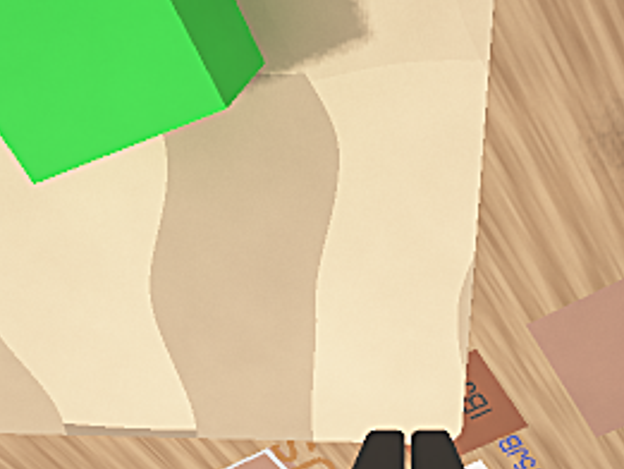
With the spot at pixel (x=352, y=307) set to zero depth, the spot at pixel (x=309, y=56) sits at -34 millimeters.
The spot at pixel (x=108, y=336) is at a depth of 258 millimeters.
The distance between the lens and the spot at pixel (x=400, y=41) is 198 millimeters.
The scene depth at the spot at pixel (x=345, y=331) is 243 millimeters.
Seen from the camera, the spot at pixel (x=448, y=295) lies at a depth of 232 millimeters.
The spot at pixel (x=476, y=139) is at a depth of 207 millimeters.
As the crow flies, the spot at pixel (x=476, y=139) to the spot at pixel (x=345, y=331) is 80 millimeters.
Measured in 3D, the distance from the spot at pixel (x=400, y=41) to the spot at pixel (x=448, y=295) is 83 millimeters.
